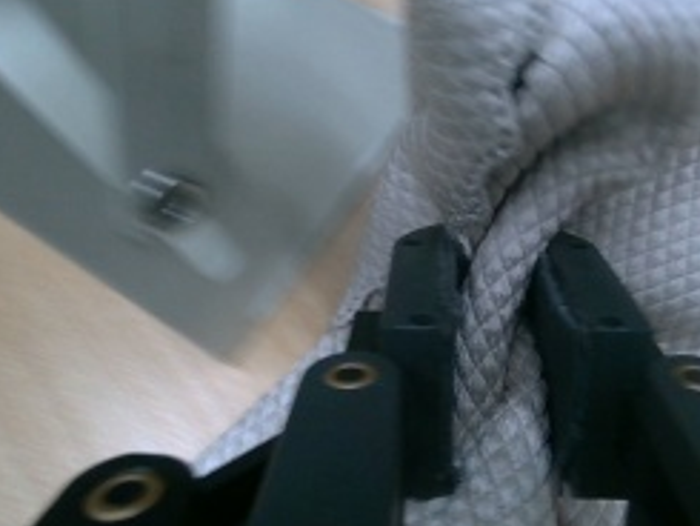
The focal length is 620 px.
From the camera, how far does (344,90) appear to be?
0.145 metres

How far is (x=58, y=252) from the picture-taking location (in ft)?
0.470

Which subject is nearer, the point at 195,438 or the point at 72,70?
the point at 195,438

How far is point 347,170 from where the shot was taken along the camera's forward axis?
135 millimetres

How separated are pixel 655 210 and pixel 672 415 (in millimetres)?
48

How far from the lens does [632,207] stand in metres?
0.096

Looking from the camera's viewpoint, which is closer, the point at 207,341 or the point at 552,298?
the point at 552,298

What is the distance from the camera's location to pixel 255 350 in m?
0.122

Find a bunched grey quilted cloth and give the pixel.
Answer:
[632,132]

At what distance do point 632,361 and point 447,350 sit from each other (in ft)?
0.070

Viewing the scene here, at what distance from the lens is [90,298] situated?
0.446 ft

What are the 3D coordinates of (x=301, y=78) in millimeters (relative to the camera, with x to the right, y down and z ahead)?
(-11, -44, 149)

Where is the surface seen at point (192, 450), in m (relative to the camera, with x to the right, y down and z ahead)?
(-0.027, 0.032, 0.112)

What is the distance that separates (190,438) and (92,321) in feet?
0.112

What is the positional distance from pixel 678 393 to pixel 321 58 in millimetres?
117

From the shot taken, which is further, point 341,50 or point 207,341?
point 341,50

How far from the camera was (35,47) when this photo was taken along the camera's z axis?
6.85 inches

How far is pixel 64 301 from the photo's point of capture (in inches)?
5.41
